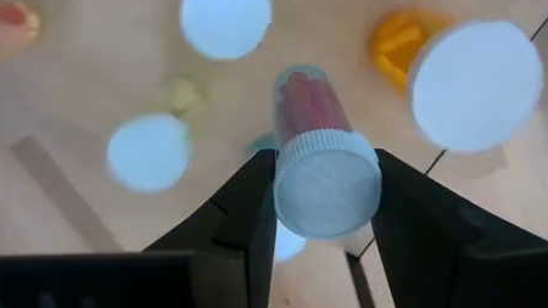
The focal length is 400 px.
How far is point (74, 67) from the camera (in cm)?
18.0
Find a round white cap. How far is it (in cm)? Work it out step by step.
Position in the image: (227, 4)
Edge pixels: (180, 16), (270, 16)
Apparent size = 270 - 180 = 90 px
Actual size ≈ 2.7 cm
Depth = focal length × actual size / apparent size = 400 × 2.7 / 90 = 12.0 cm
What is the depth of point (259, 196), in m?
0.076
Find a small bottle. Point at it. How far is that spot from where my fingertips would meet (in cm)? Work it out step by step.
Where the fingertips would meet: pixel (330, 170), depth ≈ 10.9 cm
Small bottle: pixel (329, 177), depth ≈ 8.8 cm
Ahead = object depth - fingertip depth = 8.8 - 10.9 = -2.1 cm
Right of the fingertips ≈ -0.2 cm
Down from the fingertips ≈ -0.2 cm
Distance = √(ahead² + right² + down²) = √((-2.1)² + (-0.2)² + (-0.2)²) = 2.1 cm
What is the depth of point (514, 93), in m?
0.129
